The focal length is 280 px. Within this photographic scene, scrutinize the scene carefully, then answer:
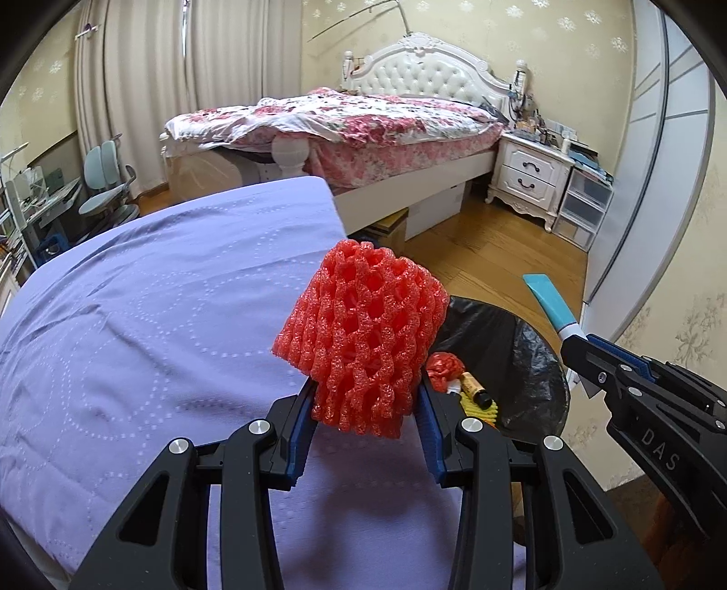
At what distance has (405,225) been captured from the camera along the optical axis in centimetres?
118.4

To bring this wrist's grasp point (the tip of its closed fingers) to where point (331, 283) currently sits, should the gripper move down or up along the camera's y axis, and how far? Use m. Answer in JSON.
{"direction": "up", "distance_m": 0.042}

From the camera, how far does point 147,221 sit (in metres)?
0.330

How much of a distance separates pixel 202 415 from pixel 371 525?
0.378 ft

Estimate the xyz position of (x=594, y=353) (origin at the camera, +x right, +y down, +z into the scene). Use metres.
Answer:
(0.117, 0.025, 0.106)

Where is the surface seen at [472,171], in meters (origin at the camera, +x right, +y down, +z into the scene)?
(0.642, -0.803, 1.452)

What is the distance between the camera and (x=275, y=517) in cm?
10.2

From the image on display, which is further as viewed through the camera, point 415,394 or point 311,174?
point 311,174

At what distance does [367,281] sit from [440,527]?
12.2 centimetres

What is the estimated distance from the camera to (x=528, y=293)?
3.720 feet

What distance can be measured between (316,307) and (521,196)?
78.20 inches

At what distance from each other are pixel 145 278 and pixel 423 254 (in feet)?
3.918

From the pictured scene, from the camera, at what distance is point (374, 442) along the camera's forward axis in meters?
0.133

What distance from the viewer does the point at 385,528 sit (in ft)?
0.331

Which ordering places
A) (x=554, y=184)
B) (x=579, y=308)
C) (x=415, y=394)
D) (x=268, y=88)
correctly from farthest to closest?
(x=268, y=88), (x=554, y=184), (x=579, y=308), (x=415, y=394)

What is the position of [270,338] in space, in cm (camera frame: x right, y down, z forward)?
(-6.6, 2.3, 18.3)

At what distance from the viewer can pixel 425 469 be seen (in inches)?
4.81

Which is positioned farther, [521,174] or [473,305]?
[521,174]

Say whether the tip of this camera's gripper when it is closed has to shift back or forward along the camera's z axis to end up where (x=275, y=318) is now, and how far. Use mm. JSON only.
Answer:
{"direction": "forward", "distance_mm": 66}

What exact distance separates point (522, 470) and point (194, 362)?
0.197 metres

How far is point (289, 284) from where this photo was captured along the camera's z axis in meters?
0.223

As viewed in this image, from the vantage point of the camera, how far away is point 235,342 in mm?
180

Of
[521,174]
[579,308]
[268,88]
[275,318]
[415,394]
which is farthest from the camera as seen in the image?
[268,88]

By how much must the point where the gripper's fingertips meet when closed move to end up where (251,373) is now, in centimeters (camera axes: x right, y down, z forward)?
(-7.2, 0.8, 3.3)

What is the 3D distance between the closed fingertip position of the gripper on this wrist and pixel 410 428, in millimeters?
40

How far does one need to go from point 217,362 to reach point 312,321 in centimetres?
11.3

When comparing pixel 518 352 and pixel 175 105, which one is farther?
pixel 175 105
